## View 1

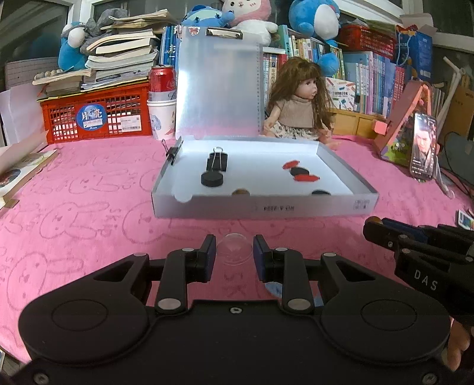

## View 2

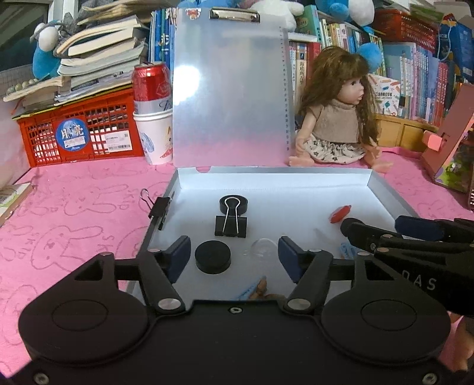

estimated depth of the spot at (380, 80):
0.408m
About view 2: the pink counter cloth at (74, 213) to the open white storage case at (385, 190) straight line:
0.456m
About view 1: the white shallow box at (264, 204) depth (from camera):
0.255m
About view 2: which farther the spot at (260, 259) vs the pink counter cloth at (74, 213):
The pink counter cloth at (74, 213)
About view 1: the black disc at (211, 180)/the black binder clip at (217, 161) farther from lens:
The black binder clip
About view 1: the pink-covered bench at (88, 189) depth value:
0.299m
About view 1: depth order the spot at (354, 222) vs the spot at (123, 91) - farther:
The spot at (123, 91)
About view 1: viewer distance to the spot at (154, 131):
0.518m
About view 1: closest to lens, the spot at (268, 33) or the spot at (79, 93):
The spot at (79, 93)
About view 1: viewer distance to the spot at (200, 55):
0.503m
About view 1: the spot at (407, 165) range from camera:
0.478m
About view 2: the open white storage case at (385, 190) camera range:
0.270m
